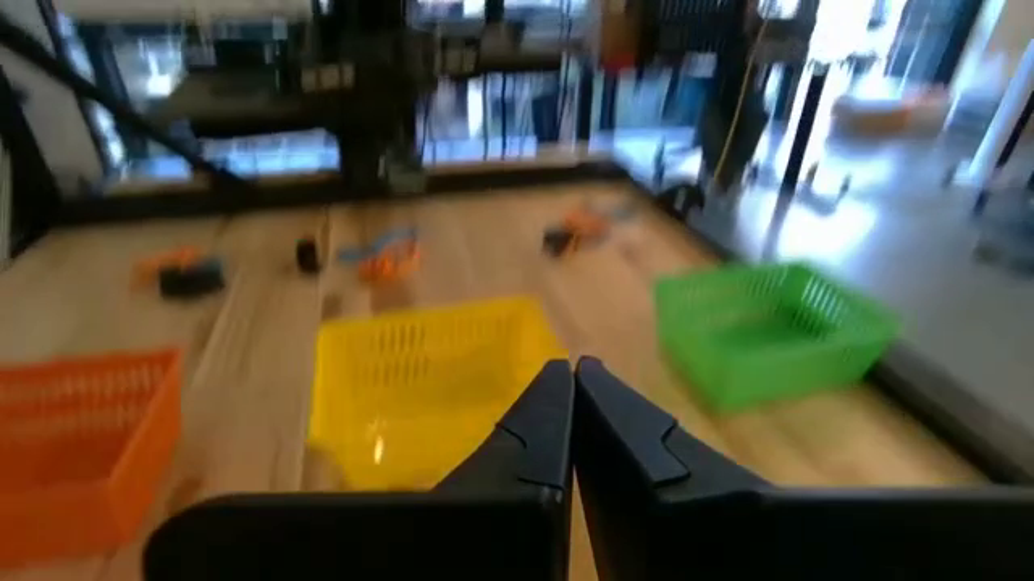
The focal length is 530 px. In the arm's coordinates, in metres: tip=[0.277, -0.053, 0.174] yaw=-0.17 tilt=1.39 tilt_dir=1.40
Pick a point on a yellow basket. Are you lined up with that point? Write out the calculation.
Yellow basket: at (425, 372)
Where the gripper would land, going straight down: below the image
Offset right in the image ≈ -0.084 m
Offset up in the image ≈ 0.216 m
Image right, in the arm's axes = (cos(yaw), sin(yaw)) = (cos(-0.17), sin(-0.17)) = (0.986, -0.169)
Image up, in the arm's axes = (-sin(yaw), cos(yaw)) = (0.169, 0.986)
Move = offset right · image right + offset up · image up = -0.084 · (0.986, -0.169) + 0.216 · (0.169, 0.986) = (-0.046, 0.227) m
Goal = tip + move = (0.277, -0.053) + (-0.046, 0.227) = (0.231, 0.174) m
Length of the move = √((-0.046)² + 0.227²) = 0.232 m
Lined up (within 0.02 m)? 0.232 ≥ 0.02, so no
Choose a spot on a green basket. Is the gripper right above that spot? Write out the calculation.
Green basket: at (773, 336)
Where the gripper would land, going straight down: below the image
Offset right in the image ≈ 0.198 m
Offset up in the image ≈ 0.277 m
Image right, in the arm's axes = (cos(yaw), sin(yaw)) = (cos(-0.17), sin(-0.17)) = (0.986, -0.169)
Image up, in the arm's axes = (-sin(yaw), cos(yaw)) = (0.169, 0.986)
Move = offset right · image right + offset up · image up = 0.198 · (0.986, -0.169) + 0.277 · (0.169, 0.986) = (0.242, 0.240) m
Goal = tip + move = (0.277, -0.053) + (0.242, 0.240) = (0.519, 0.187) m
Length of the move = √(0.242² + 0.240²) = 0.341 m
Lined up (within 0.02 m)? 0.341 ≥ 0.02, so no
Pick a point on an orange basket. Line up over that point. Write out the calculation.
Orange basket: at (88, 409)
Where the gripper would land, going straight down: below the image
Offset right in the image ≈ -0.290 m
Offset up in the image ≈ 0.159 m
Image right, in the arm's axes = (cos(yaw), sin(yaw)) = (cos(-0.17), sin(-0.17)) = (0.986, -0.169)
Image up, in the arm's axes = (-sin(yaw), cos(yaw)) = (0.169, 0.986)
Move = offset right · image right + offset up · image up = -0.290 · (0.986, -0.169) + 0.159 · (0.169, 0.986) = (-0.259, 0.206) m
Goal = tip + move = (0.277, -0.053) + (-0.259, 0.206) = (0.018, 0.153) m
Length of the move = √((-0.259)² + 0.206²) = 0.331 m
Lined up before the move (within 0.02 m)? 0.331 ≥ 0.02, so no
